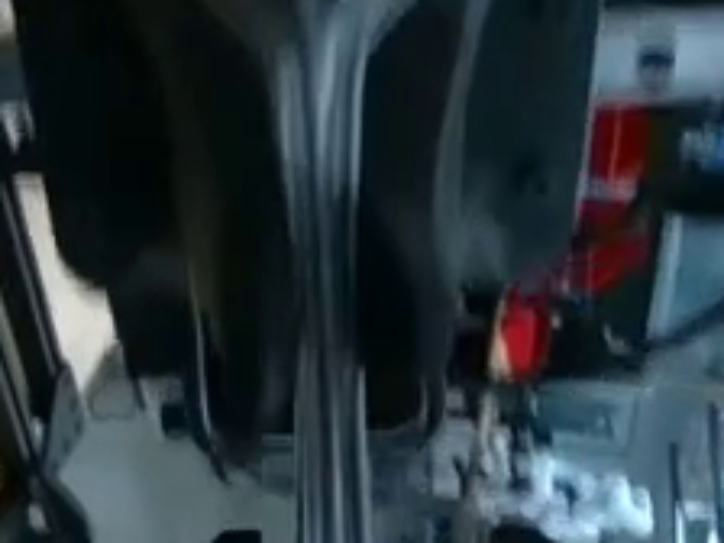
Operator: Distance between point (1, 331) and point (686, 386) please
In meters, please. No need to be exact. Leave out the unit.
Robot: 4.86
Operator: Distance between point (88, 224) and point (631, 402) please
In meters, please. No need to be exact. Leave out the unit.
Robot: 5.16
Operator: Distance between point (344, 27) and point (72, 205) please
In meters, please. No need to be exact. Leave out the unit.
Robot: 0.06
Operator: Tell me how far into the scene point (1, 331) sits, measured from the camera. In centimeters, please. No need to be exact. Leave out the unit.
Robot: 61
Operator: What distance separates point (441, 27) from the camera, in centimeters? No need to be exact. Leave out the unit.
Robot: 12
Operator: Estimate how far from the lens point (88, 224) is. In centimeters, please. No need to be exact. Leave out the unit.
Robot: 15
